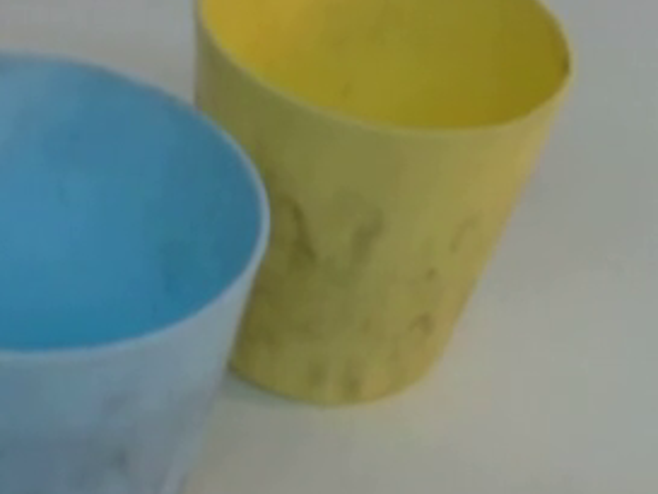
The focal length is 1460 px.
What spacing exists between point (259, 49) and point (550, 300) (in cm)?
10.7

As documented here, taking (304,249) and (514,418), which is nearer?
(304,249)

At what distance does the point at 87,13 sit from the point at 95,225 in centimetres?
17.3

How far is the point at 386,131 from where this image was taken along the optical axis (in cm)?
26.5

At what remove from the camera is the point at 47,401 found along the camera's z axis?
217 mm

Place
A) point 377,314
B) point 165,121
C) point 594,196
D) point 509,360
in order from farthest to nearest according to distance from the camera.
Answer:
point 594,196
point 509,360
point 377,314
point 165,121

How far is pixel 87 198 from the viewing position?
0.904 ft

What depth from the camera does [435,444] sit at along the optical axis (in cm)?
33.1

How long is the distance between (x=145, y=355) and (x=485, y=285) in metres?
0.172

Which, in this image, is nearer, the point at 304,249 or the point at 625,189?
the point at 304,249

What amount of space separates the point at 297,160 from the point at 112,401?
70 millimetres

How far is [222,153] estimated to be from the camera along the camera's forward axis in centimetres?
26.0

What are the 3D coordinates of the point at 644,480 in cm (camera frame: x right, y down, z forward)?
(7.4, 5.5, 33.5)

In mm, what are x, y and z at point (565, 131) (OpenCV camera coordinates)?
(71, -35, 441)

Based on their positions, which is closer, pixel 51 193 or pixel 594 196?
pixel 51 193

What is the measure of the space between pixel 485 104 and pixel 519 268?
0.069 metres

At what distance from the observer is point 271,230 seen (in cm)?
29.2

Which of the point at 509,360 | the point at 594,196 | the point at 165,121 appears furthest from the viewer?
the point at 594,196

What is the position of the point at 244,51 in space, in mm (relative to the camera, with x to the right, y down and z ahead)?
(-18, -42, 318)

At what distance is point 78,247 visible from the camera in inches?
11.08

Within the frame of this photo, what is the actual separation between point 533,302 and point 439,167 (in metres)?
0.111

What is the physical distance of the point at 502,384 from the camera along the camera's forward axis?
0.350 m

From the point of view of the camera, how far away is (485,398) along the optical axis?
0.345 meters
